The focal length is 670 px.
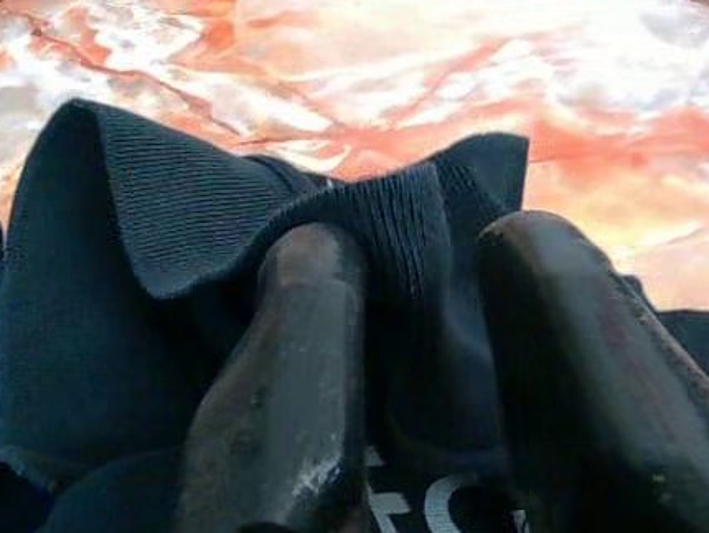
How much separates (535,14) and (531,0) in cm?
2.5

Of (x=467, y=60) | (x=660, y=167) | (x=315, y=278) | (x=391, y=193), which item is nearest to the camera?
(x=315, y=278)

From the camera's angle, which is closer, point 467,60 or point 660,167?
point 660,167

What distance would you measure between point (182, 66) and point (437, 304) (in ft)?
1.062

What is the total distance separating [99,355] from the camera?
0.123 metres

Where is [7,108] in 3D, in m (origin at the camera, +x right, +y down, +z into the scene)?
(-0.185, -0.084, 0.341)

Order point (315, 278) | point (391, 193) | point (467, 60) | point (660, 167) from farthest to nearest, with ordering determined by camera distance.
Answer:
point (467, 60)
point (660, 167)
point (391, 193)
point (315, 278)

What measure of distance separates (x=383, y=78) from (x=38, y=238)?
27.2 centimetres

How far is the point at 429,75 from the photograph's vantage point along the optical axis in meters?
0.370

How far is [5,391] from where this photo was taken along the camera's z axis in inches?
4.79

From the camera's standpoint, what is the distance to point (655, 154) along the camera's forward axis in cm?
30.9

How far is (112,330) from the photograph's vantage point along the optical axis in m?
0.123

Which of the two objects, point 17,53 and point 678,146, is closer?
point 678,146

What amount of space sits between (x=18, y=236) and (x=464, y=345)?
89mm

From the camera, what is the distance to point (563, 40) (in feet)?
1.344

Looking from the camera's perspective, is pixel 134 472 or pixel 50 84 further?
pixel 50 84

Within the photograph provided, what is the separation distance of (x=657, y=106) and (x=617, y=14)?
0.441 feet

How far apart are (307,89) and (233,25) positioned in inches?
4.27

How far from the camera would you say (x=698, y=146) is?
1.032ft

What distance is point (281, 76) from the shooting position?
36.8cm

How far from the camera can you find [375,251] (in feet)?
0.322

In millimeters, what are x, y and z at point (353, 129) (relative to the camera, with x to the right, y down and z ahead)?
(-1, -67, 325)

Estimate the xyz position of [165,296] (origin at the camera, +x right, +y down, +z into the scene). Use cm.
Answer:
(-3.3, 0.5, 11.3)
